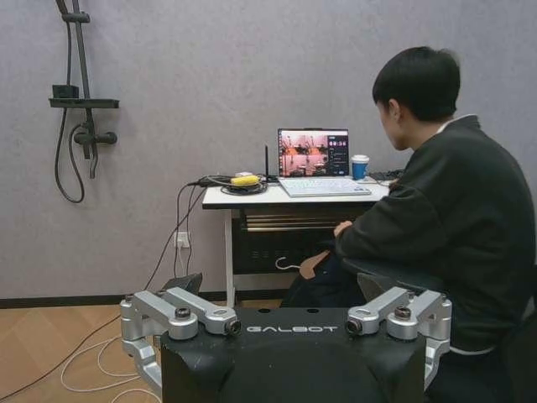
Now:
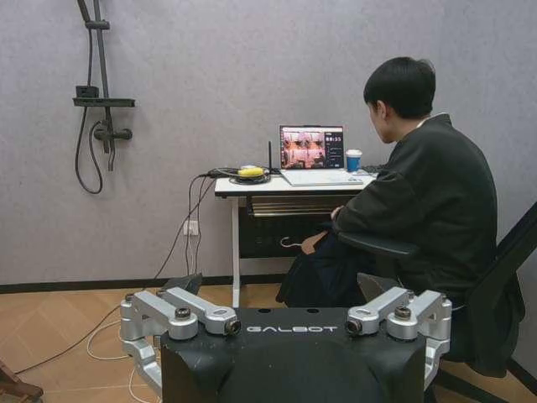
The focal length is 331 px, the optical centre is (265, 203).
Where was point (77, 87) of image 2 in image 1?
[54, 87]
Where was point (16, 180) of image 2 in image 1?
out of view
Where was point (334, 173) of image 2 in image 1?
[338, 181]
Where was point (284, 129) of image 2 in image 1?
[282, 133]
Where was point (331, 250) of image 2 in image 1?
[334, 275]
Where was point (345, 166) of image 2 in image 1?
[350, 173]
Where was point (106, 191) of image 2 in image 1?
[88, 200]
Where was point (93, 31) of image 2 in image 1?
[71, 24]
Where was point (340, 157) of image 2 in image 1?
[345, 163]
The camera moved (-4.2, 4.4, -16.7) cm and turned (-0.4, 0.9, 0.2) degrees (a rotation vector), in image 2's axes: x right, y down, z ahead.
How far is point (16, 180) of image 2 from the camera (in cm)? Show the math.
Match in image 1: out of view, so can't triangulate
Depth ≈ 178.4 cm
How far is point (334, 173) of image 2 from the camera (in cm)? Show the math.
Match in image 1: (338, 181)
Lens distortion: small
With the camera's turn undone = (338, 181) rotated by (0.4, -0.9, -0.2) degrees = (333, 179)
Shift in y = 179 − 173 = 6 px, too small to triangulate
Depth ≈ 168.1 cm
